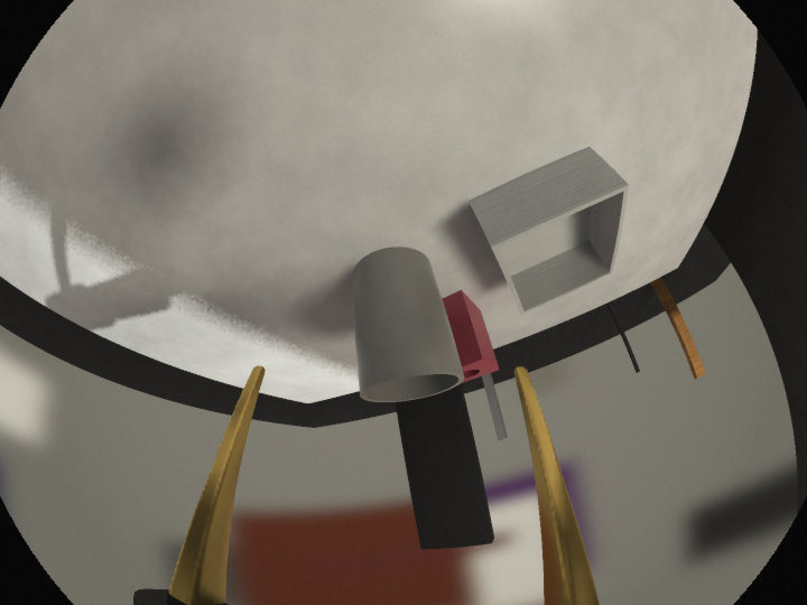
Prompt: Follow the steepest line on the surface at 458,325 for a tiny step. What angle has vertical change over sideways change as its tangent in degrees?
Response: 90

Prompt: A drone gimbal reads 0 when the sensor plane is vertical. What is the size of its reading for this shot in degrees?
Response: 31

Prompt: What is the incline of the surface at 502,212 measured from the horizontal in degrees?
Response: 90

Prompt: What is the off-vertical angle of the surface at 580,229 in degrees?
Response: 90

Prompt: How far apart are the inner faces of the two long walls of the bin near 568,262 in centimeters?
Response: 8.0

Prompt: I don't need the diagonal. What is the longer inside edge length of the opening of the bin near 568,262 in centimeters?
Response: 9.3

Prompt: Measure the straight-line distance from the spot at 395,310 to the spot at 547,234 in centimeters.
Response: 12.9

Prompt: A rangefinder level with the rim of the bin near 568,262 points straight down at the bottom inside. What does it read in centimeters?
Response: 3.5

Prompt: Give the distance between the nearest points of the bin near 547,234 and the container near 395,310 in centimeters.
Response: 4.2

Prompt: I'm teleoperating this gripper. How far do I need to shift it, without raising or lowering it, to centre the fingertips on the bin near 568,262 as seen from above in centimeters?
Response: 12.5

